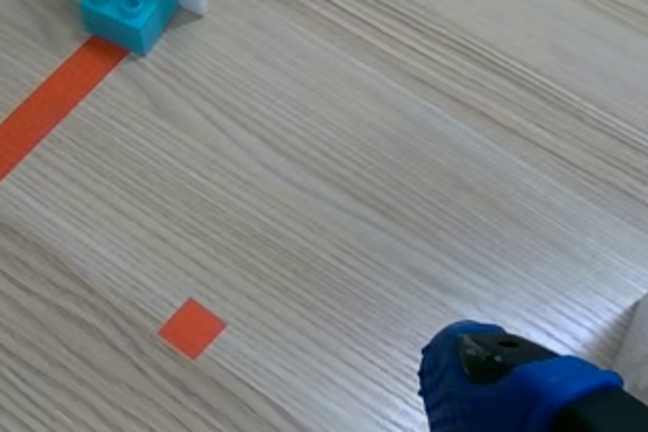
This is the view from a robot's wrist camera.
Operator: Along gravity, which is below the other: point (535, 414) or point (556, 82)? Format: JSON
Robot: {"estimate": "point (556, 82)"}
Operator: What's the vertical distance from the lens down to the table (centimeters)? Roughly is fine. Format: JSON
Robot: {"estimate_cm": 31}
